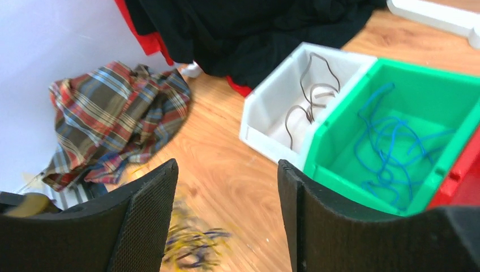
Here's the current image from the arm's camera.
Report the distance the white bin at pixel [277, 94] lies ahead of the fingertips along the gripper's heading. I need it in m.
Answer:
0.216 m
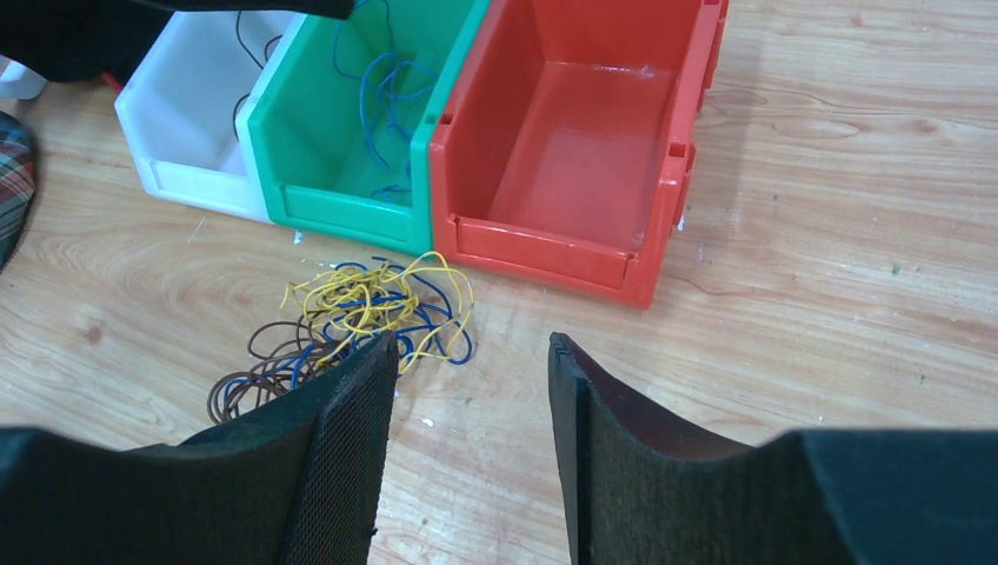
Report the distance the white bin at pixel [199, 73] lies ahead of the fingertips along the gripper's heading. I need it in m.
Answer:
0.277 m
